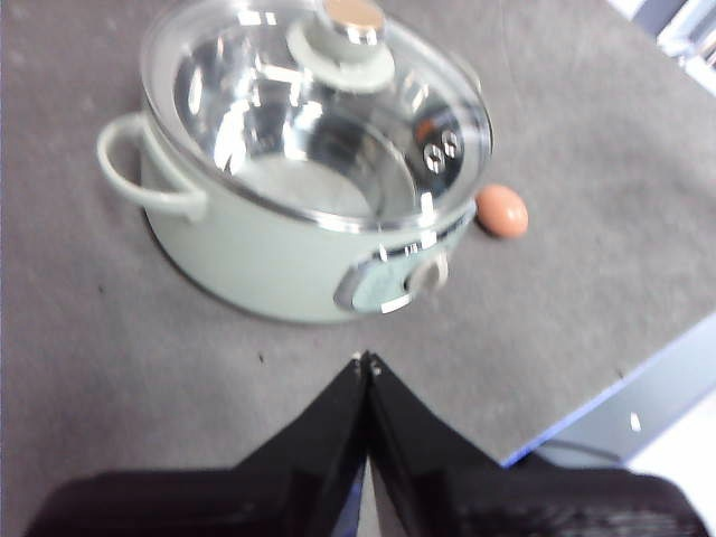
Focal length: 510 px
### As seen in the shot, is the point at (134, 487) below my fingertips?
Yes.

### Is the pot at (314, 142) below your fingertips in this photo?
No.

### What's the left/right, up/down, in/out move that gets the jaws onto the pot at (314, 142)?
Go 4.8 cm to the left, 1.7 cm up and 36.9 cm forward.

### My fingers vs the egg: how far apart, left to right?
Roughly 13.6 cm to the right.

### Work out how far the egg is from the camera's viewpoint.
50.2 cm from the camera.

